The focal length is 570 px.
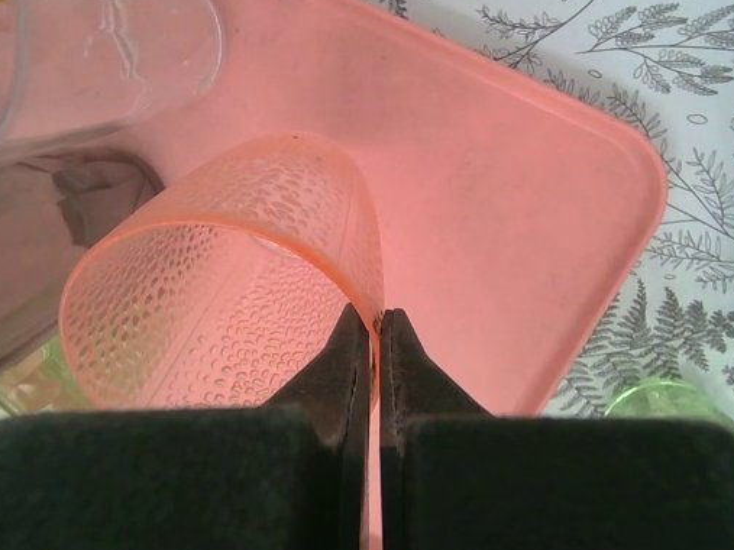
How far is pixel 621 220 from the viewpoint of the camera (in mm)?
248

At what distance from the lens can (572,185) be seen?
0.25 meters

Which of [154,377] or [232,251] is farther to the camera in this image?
[232,251]

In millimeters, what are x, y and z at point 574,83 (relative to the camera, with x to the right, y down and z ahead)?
(89, -82, 236)

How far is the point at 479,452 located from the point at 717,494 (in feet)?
0.04

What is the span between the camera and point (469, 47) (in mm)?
238

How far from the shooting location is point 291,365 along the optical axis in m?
0.18

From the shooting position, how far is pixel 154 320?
0.17m

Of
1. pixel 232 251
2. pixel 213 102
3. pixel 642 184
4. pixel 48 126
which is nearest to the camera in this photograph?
pixel 48 126

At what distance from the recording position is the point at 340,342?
11.6 centimetres

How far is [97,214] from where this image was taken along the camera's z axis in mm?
228

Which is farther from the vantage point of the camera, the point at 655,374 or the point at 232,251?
the point at 655,374

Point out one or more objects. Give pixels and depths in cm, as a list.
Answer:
- flat salmon-pink plastic tray [500, 175]: 25.2 cm
- dimpled orange-pink translucent plastic tumbler [217, 298]: 19.0 cm

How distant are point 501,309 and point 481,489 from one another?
247 mm

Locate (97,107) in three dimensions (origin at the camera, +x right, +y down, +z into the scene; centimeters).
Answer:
(-8.2, -5.1, 17.2)

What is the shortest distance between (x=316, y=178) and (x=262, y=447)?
5.08 inches

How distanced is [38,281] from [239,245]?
6.7cm

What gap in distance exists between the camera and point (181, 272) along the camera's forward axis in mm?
178
